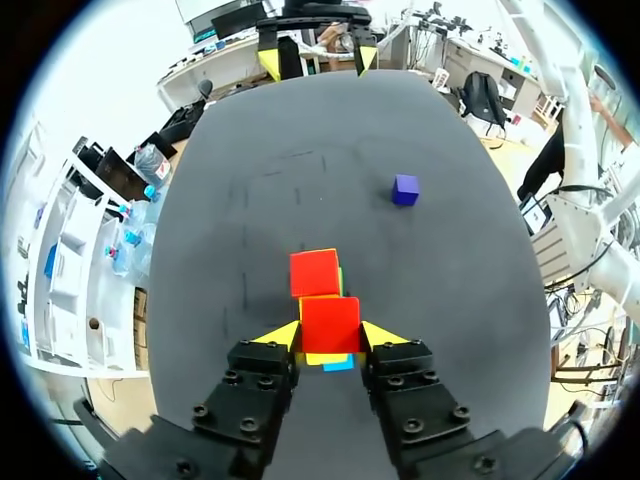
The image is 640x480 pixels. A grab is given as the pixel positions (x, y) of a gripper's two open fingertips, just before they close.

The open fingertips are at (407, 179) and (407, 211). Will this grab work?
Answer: Yes

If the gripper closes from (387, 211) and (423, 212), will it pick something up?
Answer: No

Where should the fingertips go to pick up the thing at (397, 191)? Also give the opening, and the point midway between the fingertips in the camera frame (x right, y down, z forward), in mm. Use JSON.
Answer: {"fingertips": [[385, 193], [420, 195]], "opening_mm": 53, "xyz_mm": [106, -72, 282]}

